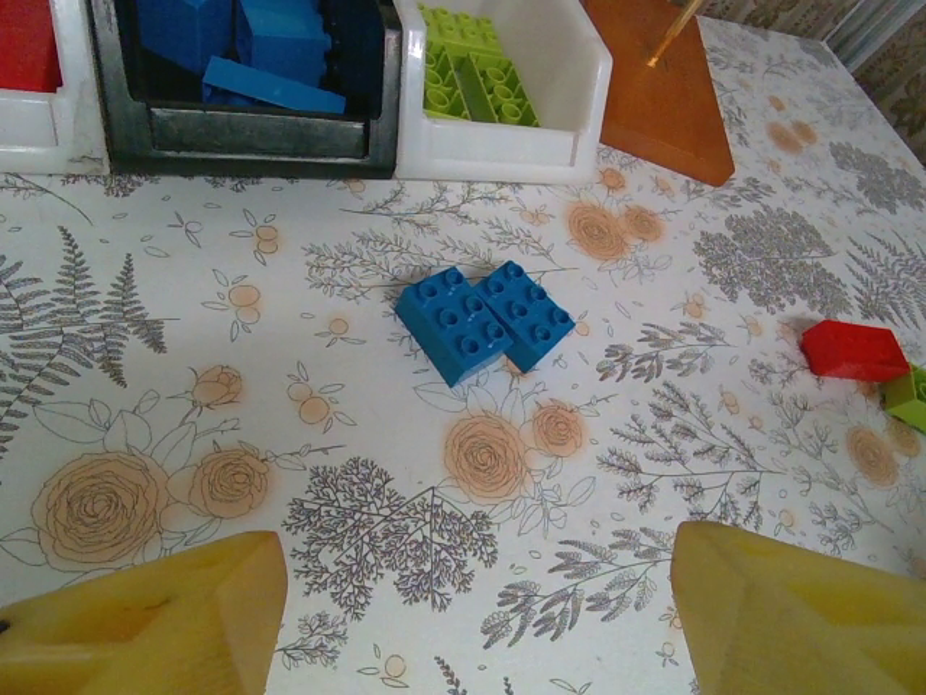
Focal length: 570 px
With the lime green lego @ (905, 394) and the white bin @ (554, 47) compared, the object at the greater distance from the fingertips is the lime green lego.
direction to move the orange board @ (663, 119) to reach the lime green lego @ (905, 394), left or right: right
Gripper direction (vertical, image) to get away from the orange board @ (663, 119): down.
